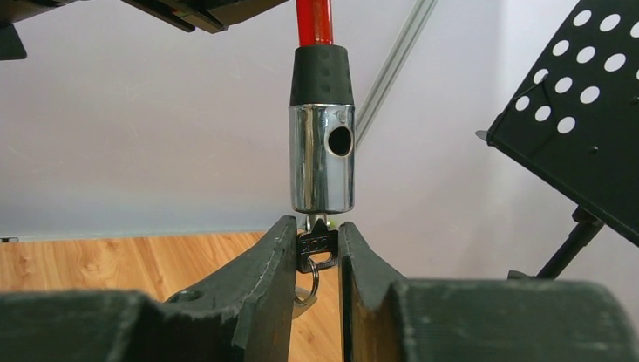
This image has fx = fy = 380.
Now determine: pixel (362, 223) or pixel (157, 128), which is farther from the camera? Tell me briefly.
The farther one is pixel (362, 223).
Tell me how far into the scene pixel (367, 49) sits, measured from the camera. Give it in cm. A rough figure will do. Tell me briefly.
Approximately 82 centimetres.
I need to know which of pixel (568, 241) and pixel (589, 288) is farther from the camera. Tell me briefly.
I think pixel (568, 241).
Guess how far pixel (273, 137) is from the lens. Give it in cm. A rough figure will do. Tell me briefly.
The camera is 81 centimetres from pixel (273, 137).
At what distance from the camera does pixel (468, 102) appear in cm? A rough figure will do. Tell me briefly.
75 centimetres.
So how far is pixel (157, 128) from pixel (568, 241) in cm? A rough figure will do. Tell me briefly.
Roughly 64 centimetres in a straight line.
